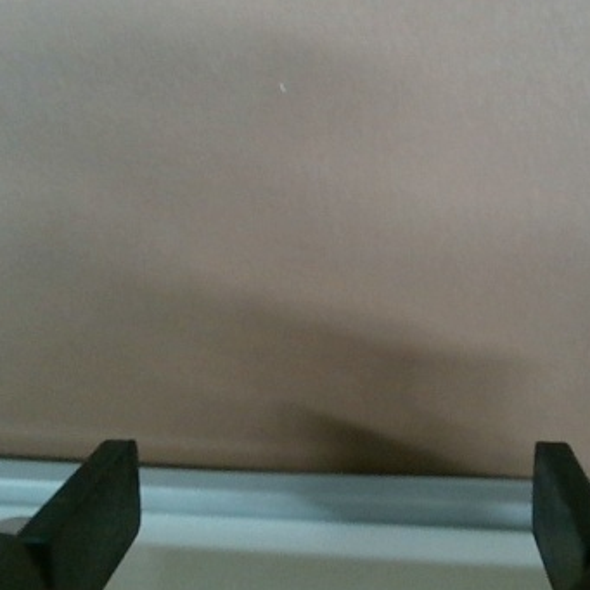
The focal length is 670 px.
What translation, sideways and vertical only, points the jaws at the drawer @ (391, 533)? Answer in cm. Right by 1.4 centimetres / down by 2.6 centimetres
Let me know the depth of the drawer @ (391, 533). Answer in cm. 18.9 centimetres
